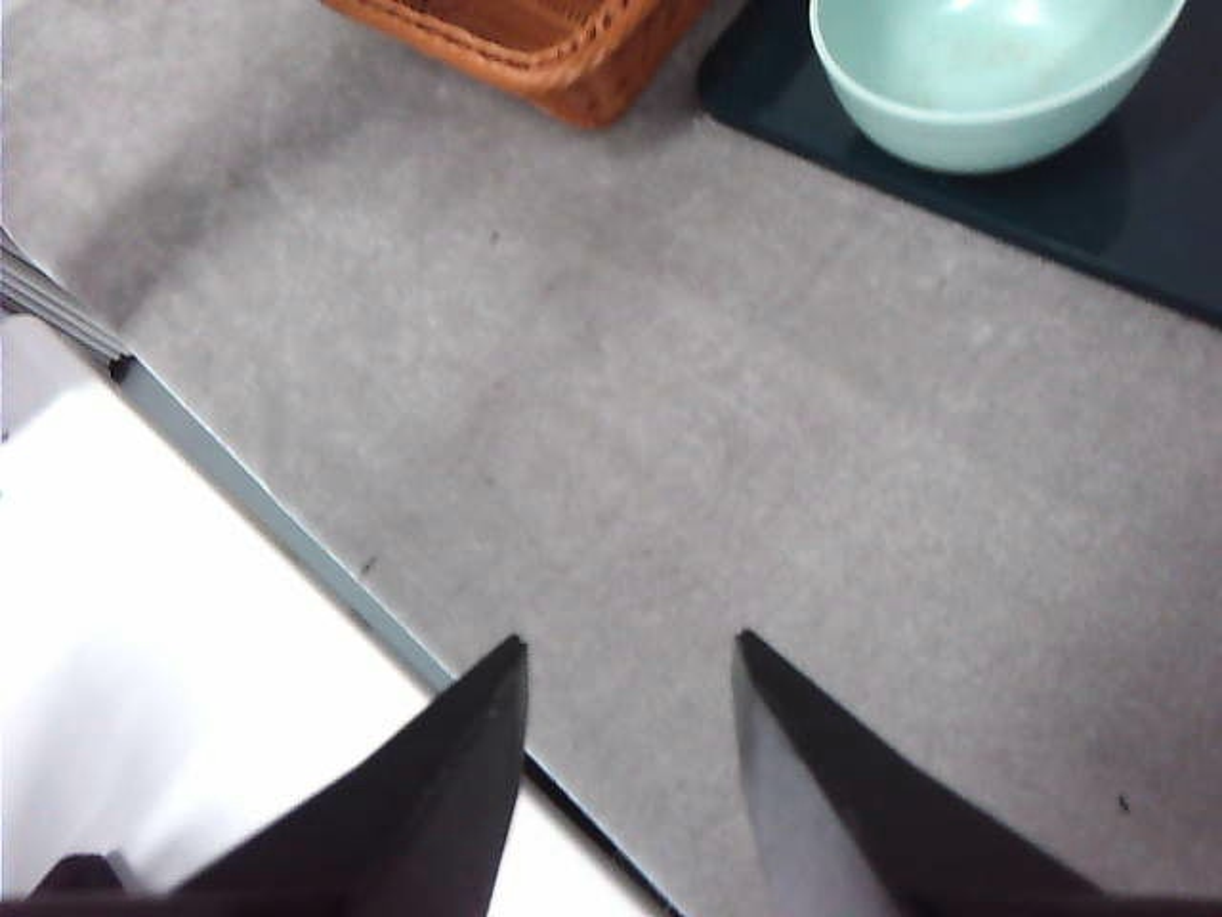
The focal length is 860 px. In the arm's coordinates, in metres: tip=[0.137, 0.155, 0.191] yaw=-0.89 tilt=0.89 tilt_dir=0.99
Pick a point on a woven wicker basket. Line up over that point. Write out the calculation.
Woven wicker basket: at (579, 58)
Where the gripper would land: (820, 786)
Offset right in the picture ≈ -0.056 m
Offset up in the picture ≈ 0.259 m
Picture right, in the arm's axes = (cos(yaw), sin(yaw)) = (cos(-0.89), sin(-0.89)) = (0.629, -0.777)
Picture up, in the arm's axes = (-sin(yaw), cos(yaw)) = (0.777, 0.629)
Move = offset right * picture right + offset up * picture up = -0.056 * (0.629, -0.777) + 0.259 * (0.777, 0.629) = (0.166, 0.206) m
Target = tip + move = (0.137, 0.155) + (0.166, 0.206) = (0.303, 0.361) m
Length of the move = sqrt(0.166^2 + 0.206^2) = 0.265 m
Lined up already (within 0.02 m)? 0.265 >= 0.02, so no
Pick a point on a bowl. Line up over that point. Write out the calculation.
Bowl: at (957, 85)
Where the gripper would land: (820, 786)
Offset right in the picture ≈ 0.081 m
Offset up in the picture ≈ 0.257 m
Picture right, in the arm's axes = (cos(yaw), sin(yaw)) = (cos(-0.89), sin(-0.89)) = (0.629, -0.777)
Picture up, in the arm's axes = (-sin(yaw), cos(yaw)) = (0.777, 0.629)
Move = offset right * picture right + offset up * picture up = 0.081 * (0.629, -0.777) + 0.257 * (0.777, 0.629) = (0.251, 0.099) m
Target = tip + move = (0.137, 0.155) + (0.251, 0.099) = (0.388, 0.254) m
Length of the move = sqrt(0.251^2 + 0.099^2) = 0.270 m
Lined up already (within 0.02 m)? 0.270 >= 0.02, so no
